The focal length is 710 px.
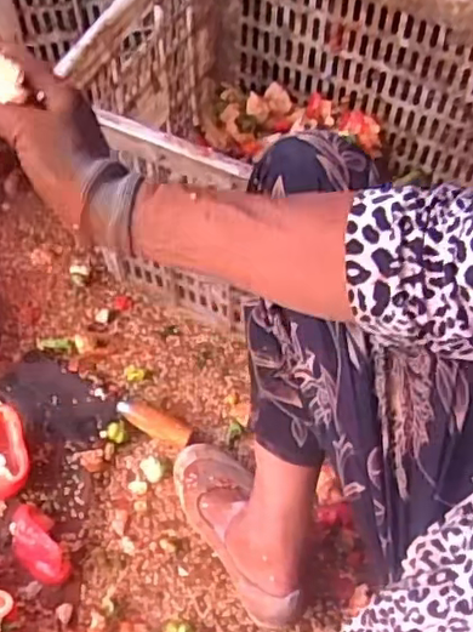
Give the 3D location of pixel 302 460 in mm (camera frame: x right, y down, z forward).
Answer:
(59, 130, 626)

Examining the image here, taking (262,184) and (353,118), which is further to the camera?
(353,118)

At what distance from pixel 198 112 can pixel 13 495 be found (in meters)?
0.621

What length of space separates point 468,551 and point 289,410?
0.784ft

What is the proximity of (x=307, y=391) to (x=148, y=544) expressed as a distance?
13.56 inches

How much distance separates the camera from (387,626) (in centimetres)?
45.4

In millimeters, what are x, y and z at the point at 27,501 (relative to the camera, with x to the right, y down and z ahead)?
(-247, 218, 810)

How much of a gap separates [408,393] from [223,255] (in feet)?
0.555

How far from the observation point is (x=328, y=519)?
793mm

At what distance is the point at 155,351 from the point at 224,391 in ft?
0.382

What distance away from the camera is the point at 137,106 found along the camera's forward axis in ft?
3.110

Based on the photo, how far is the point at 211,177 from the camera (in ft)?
2.436

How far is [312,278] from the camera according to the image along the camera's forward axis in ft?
1.558

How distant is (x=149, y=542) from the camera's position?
0.794m

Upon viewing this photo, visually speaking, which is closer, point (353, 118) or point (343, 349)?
point (343, 349)

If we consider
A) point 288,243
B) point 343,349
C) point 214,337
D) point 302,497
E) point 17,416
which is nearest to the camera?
point 288,243

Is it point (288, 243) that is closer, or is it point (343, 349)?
point (288, 243)

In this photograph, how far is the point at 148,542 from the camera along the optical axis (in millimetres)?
794

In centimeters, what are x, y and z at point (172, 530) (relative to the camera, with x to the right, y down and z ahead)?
(-7.5, 25.1, 80.4)

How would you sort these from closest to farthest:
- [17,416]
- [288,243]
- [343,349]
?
[288,243] < [343,349] < [17,416]

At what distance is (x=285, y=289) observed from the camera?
484mm

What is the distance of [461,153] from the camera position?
0.989m

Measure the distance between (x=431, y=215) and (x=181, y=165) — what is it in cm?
37.1
